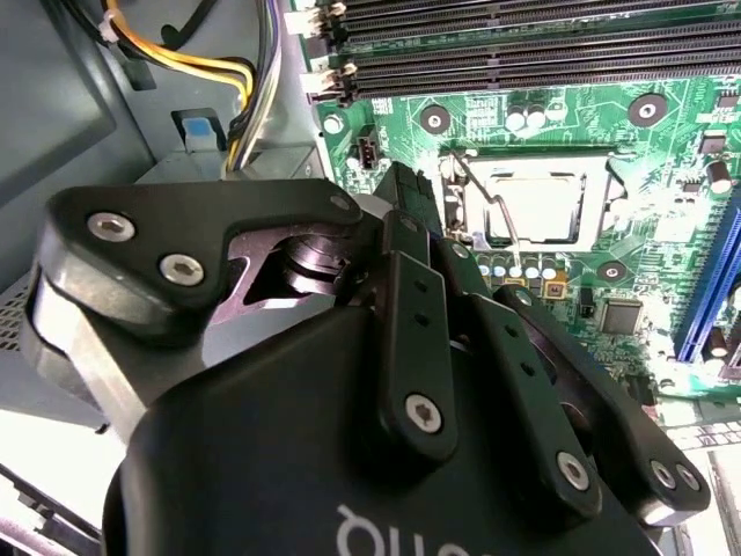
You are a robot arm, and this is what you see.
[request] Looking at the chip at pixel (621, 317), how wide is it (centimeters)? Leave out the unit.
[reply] 1.7
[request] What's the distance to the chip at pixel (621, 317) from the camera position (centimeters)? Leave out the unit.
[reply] 22.3
